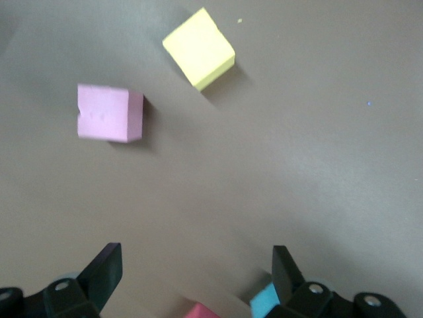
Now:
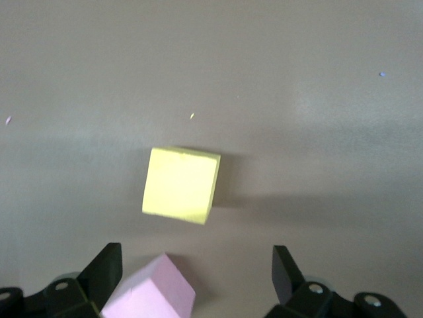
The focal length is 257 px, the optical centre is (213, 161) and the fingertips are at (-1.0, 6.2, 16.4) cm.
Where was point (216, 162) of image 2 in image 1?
[233, 54]
